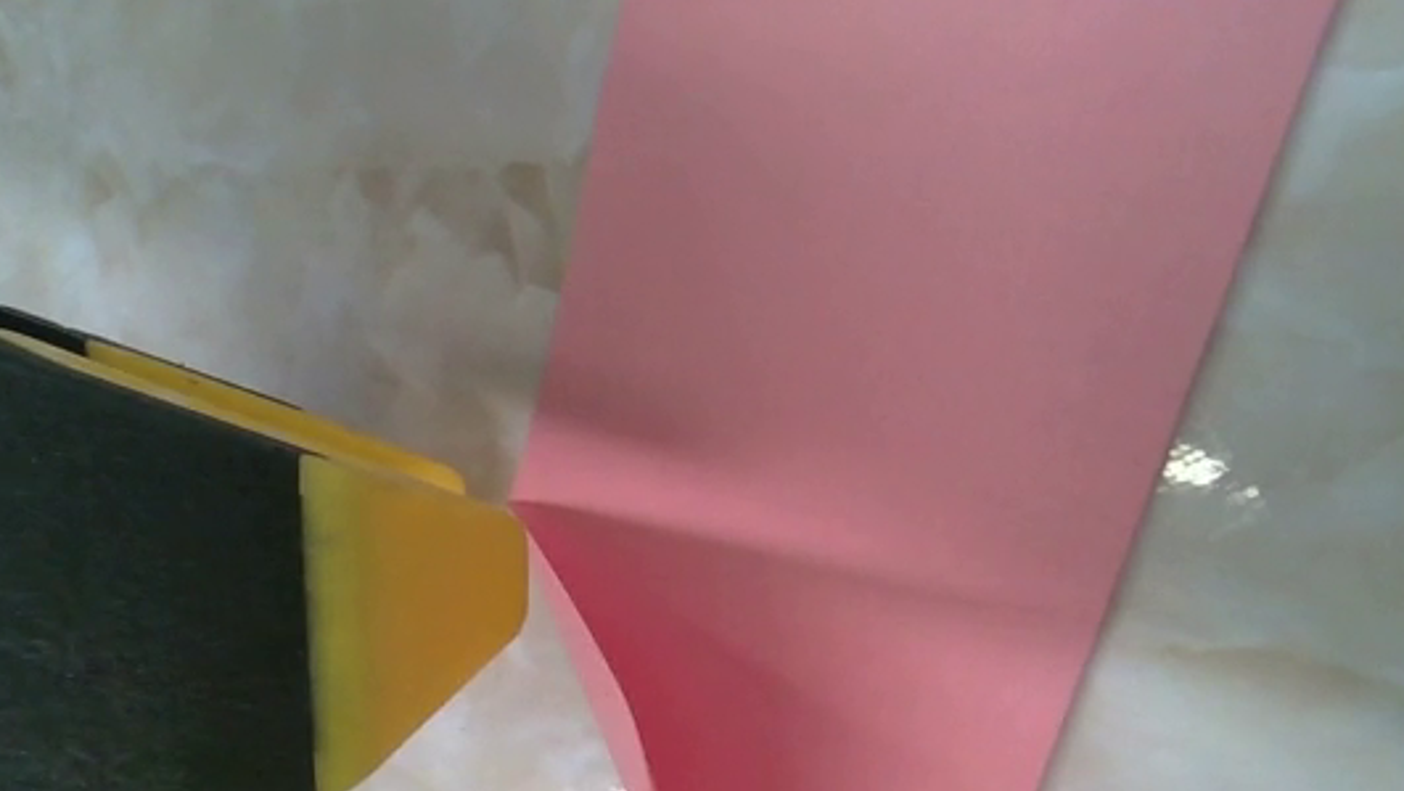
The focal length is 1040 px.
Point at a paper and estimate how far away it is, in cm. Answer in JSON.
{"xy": [937, 300], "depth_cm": 13.7}
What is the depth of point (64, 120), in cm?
25.0
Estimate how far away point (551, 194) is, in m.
0.17
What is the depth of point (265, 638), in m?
0.09
